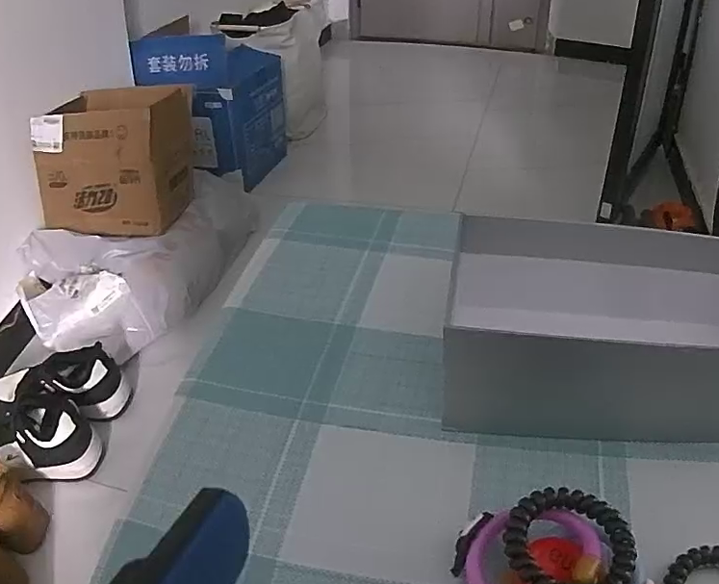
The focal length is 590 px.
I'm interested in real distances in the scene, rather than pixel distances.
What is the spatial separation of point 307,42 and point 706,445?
1465mm

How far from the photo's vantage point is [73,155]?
2.993ft

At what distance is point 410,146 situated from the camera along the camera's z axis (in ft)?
5.00

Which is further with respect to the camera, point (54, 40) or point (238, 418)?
point (54, 40)

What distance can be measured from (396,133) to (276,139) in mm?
354

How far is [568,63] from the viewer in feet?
7.04

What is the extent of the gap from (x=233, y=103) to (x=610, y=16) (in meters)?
1.68

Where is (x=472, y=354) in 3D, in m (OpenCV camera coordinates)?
(0.046, 0.026, 0.238)

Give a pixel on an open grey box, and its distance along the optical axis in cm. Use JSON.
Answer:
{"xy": [632, 386], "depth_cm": 23.0}

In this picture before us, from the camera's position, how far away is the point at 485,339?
23.2 cm

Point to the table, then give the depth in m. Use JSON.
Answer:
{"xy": [322, 475], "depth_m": 0.254}

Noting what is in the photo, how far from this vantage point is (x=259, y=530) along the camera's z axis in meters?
0.23

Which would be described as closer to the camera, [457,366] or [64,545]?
[457,366]

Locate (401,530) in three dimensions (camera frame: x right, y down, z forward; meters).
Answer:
(0.014, 0.097, 0.229)

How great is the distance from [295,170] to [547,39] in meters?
1.41

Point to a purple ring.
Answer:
(497, 569)

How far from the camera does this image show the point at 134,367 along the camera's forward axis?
92.8 cm

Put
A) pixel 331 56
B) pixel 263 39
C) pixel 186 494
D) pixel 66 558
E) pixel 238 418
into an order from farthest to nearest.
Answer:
pixel 331 56 → pixel 263 39 → pixel 66 558 → pixel 238 418 → pixel 186 494

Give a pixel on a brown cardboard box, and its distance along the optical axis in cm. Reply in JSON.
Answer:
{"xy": [115, 173], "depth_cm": 92.2}

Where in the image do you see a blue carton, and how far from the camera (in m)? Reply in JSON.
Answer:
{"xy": [238, 114], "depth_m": 1.240}

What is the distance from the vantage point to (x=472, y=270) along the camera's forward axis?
1.059ft

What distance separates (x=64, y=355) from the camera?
838mm
